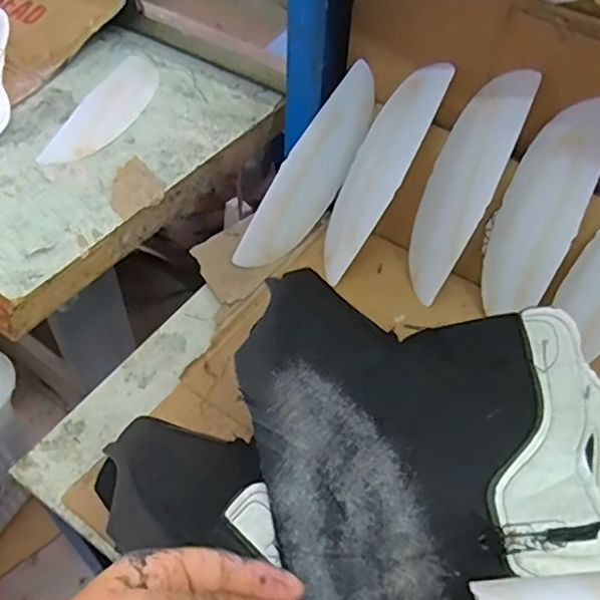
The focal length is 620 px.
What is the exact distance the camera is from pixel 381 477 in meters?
0.34

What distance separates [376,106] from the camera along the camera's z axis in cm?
59.6

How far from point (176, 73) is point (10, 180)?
0.25m

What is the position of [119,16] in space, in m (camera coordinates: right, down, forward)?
(-0.227, -0.357, 0.778)

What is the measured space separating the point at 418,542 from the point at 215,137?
0.49m

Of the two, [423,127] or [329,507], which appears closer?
[329,507]

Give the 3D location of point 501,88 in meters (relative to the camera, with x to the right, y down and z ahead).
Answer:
(0.170, -0.178, 0.522)

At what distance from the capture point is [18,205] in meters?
0.60

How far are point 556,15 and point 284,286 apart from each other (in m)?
0.29

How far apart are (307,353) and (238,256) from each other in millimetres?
240

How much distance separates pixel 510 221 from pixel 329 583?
36.8cm

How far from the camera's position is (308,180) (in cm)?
60.8

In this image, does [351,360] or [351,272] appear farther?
[351,272]

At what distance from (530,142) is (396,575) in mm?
378

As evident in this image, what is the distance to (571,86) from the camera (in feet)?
1.62

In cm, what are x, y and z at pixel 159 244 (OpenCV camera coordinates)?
(-29.8, -11.8, 130.8)

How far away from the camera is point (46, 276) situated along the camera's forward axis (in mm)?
543

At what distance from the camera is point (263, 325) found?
413 millimetres

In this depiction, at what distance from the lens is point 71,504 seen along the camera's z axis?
0.47 meters

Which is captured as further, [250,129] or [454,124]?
[250,129]

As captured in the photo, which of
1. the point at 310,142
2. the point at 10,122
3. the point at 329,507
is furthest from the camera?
the point at 10,122

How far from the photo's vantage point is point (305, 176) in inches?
23.82

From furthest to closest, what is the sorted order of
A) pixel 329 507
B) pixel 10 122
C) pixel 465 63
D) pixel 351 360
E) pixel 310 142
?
pixel 10 122, pixel 310 142, pixel 465 63, pixel 351 360, pixel 329 507
